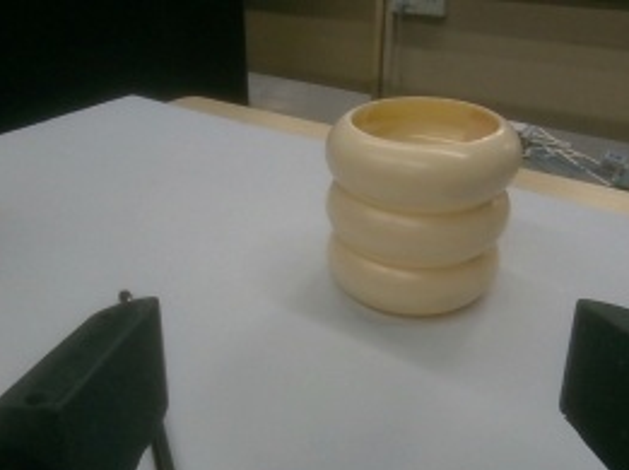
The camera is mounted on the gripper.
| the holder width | 9.7 cm |
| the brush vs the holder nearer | the brush |
